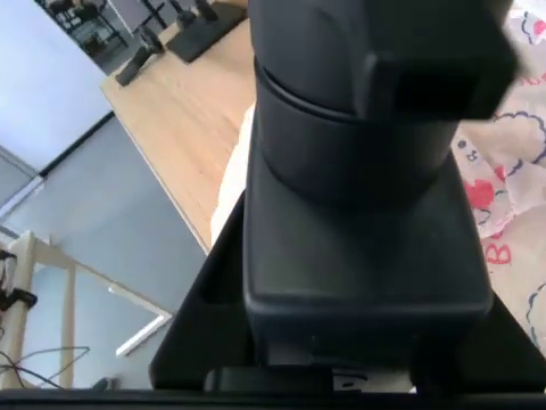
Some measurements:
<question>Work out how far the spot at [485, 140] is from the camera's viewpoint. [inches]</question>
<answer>Estimated at 12.5 inches.</answer>
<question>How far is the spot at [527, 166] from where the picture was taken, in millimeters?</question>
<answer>Approximately 294 millimeters.</answer>
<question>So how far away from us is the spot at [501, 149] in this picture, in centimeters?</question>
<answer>Around 30.9 centimeters.</answer>
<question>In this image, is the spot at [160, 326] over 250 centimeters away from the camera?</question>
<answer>No.</answer>
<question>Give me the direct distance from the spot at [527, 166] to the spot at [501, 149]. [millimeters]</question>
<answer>I get 26 millimeters.</answer>
